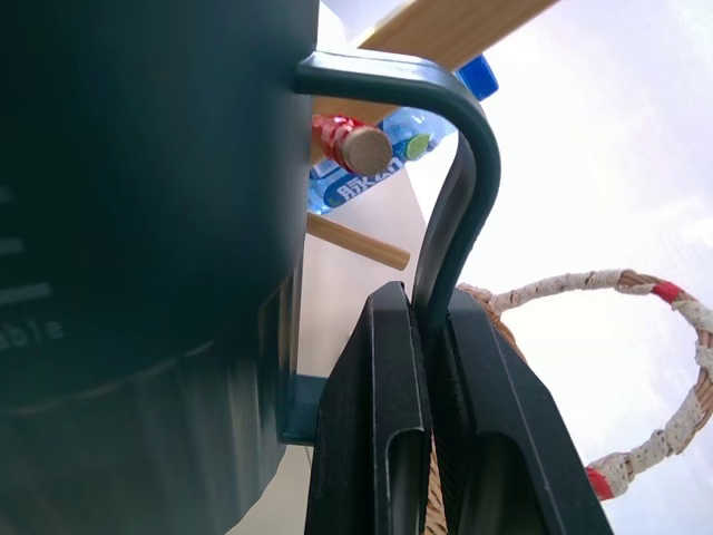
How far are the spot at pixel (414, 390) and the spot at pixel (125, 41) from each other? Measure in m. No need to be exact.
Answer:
0.06 m
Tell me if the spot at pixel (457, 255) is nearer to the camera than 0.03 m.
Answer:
No
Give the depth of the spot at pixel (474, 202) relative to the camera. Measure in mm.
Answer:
63 mm
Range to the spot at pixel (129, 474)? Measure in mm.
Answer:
76 mm
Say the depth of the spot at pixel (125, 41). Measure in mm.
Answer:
48 mm
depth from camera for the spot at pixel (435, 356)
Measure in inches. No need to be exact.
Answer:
3 in
